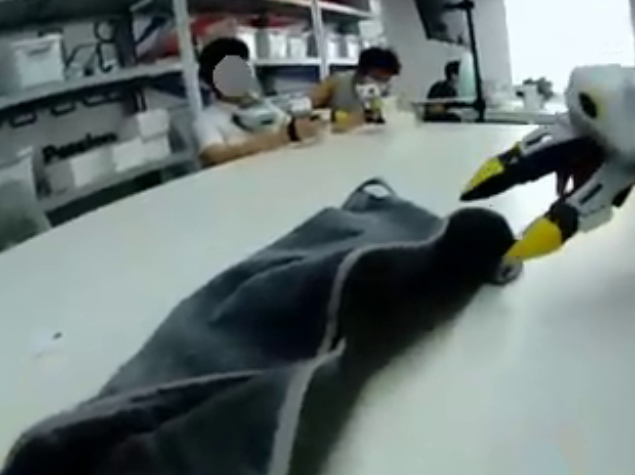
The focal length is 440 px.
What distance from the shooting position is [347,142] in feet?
4.753

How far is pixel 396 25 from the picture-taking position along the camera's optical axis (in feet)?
17.930

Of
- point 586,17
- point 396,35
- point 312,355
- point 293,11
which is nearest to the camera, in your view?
point 312,355

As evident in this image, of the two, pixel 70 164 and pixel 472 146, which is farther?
pixel 70 164

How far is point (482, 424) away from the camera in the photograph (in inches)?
8.36

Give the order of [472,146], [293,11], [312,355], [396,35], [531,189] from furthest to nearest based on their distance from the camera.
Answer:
[396,35] > [293,11] > [472,146] > [531,189] > [312,355]

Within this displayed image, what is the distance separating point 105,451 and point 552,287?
36.8 centimetres

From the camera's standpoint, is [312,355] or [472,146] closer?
[312,355]

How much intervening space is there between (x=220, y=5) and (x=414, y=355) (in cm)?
342.8

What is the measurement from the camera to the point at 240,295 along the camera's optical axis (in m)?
0.300

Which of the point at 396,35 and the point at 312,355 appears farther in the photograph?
the point at 396,35

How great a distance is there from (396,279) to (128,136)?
8.034 feet

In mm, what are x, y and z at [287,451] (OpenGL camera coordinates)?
(-12, -82, -152)

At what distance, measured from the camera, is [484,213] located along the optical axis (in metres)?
0.350

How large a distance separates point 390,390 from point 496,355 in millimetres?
82

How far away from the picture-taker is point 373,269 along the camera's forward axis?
0.301 metres

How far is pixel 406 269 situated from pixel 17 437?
32.4 cm

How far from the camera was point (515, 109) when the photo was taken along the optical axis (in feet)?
10.828

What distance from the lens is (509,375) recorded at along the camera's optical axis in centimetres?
24.8

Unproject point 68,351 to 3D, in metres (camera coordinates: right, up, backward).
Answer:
(-0.233, -0.098, -0.344)

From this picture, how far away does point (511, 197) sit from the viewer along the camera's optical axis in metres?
0.639

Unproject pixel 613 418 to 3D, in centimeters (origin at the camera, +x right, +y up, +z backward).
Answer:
(17.6, -9.8, -19.3)

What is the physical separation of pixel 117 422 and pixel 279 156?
3.966 ft
